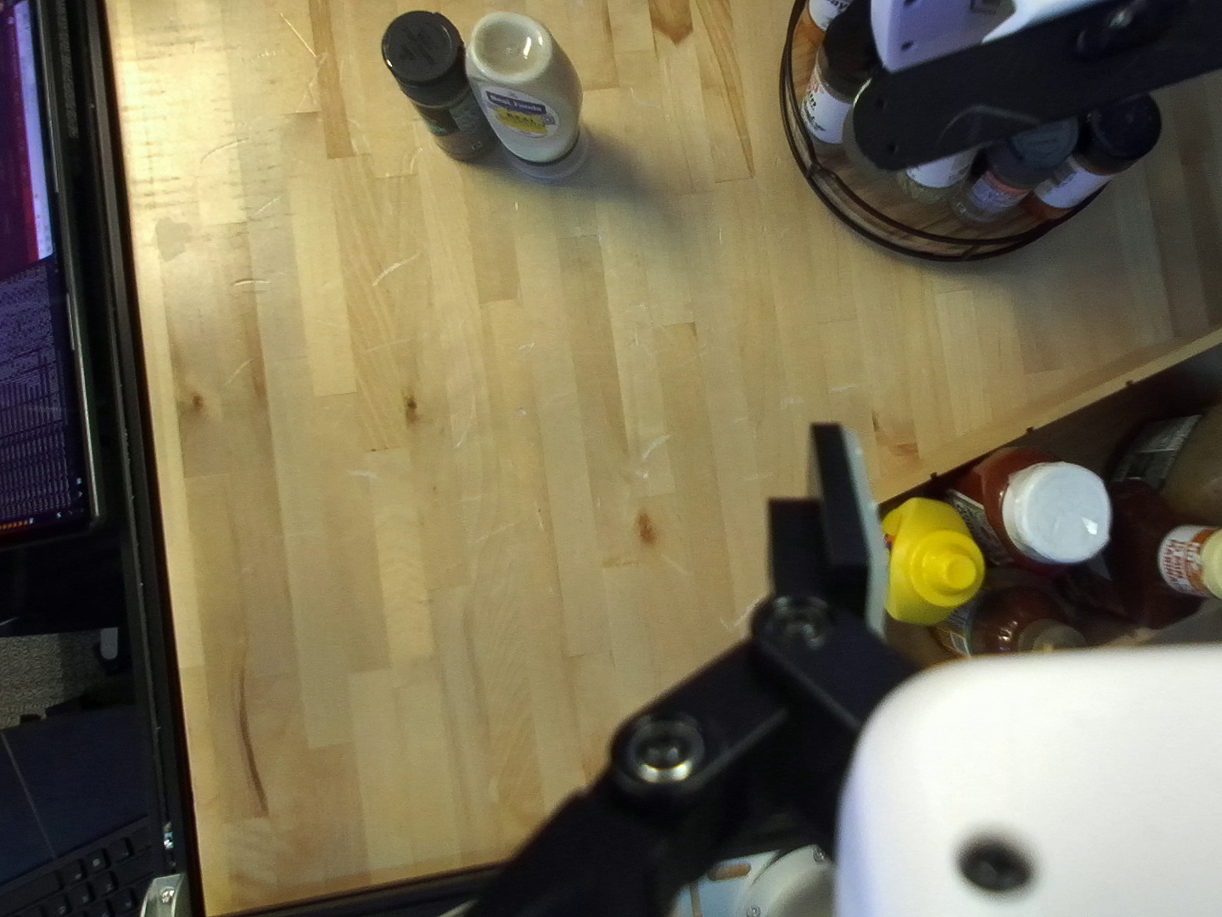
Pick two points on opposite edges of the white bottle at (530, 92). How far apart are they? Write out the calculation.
Real size ≈ 5.8 cm
Opposite edges: (485, 115), (575, 70)
Apparent size = √((575 - 485)² + (115 - 70)²) = 101 px
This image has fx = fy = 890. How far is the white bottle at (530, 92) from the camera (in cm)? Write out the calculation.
Depth = focal length · real size / apparent size = 890 · 5.8 / 101 = 51.1 cm
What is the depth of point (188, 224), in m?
0.582
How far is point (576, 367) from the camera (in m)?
0.597
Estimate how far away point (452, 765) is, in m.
0.576
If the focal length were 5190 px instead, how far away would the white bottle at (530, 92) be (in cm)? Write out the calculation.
Depth = focal length · real size / apparent size = 5190 · 5.8 / 101 = 298.0 cm
